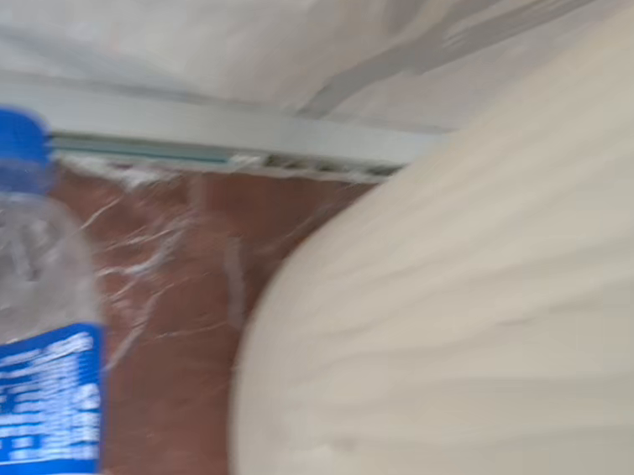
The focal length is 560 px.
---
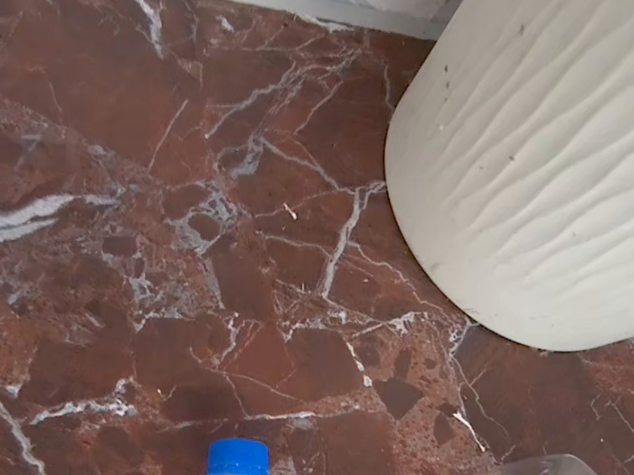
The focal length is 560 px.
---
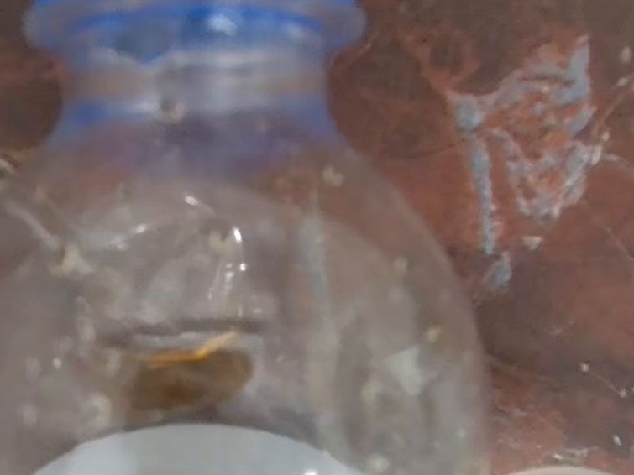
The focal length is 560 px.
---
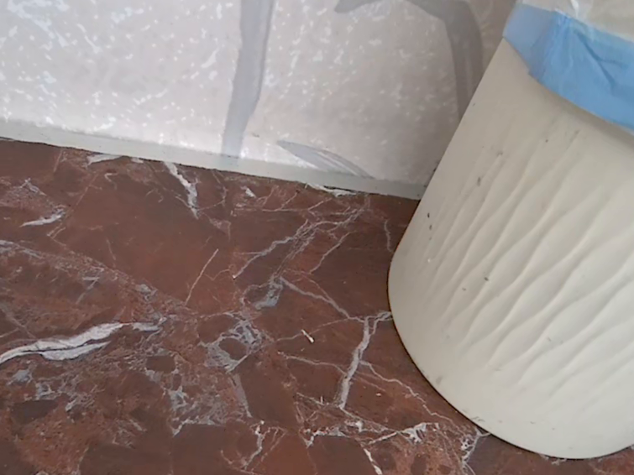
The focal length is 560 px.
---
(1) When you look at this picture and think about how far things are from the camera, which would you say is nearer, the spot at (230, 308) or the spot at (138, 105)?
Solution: the spot at (230, 308)
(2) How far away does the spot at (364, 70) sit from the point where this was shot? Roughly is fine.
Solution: 52 centimetres
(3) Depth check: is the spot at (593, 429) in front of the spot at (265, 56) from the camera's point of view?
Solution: yes
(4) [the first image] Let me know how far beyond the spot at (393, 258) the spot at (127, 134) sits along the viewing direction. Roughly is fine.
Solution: 7 centimetres
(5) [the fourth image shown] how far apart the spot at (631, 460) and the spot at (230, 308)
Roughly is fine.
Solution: 31 centimetres
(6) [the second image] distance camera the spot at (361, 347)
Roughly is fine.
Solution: 36 centimetres
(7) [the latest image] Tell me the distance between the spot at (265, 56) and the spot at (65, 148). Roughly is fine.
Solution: 18 centimetres
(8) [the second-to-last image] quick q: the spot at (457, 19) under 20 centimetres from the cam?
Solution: yes
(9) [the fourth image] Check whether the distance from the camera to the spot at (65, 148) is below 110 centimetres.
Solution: yes
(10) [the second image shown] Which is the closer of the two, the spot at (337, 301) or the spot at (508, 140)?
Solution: the spot at (508, 140)
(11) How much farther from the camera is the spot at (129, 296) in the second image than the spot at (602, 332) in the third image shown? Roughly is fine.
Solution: 19 centimetres
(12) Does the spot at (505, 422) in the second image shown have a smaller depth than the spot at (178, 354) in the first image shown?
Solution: no
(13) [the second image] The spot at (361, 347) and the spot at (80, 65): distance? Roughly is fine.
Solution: 25 centimetres
